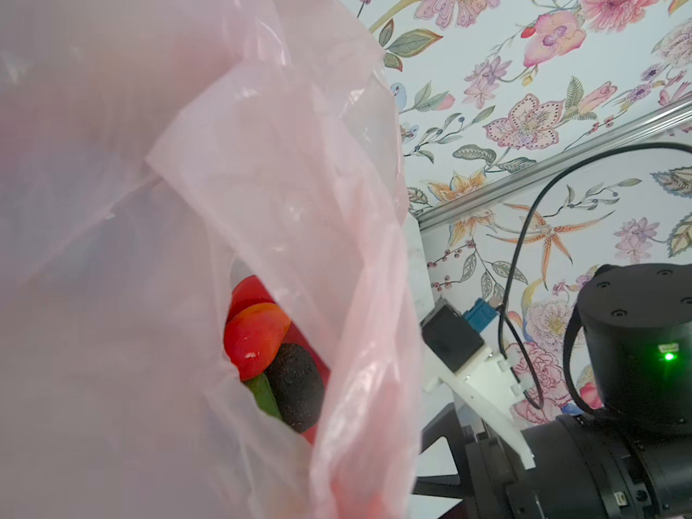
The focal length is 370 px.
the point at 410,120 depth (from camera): 728 millimeters.
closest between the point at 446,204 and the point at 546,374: The point at 546,374.
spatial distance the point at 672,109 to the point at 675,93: 33 millimeters.
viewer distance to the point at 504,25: 575 millimeters.
